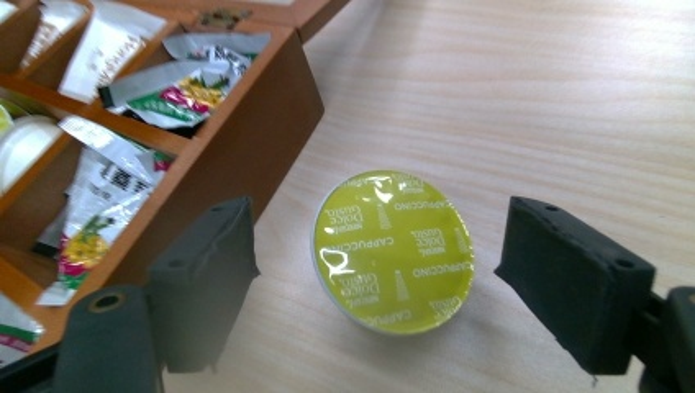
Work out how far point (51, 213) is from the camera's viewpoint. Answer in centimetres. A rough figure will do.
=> around 14 cm
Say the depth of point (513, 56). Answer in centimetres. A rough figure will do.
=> around 18 cm
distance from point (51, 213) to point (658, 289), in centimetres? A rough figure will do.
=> around 23 cm
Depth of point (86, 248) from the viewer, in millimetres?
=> around 123 mm
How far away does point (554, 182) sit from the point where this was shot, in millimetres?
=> around 146 mm
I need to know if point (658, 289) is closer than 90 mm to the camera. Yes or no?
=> no
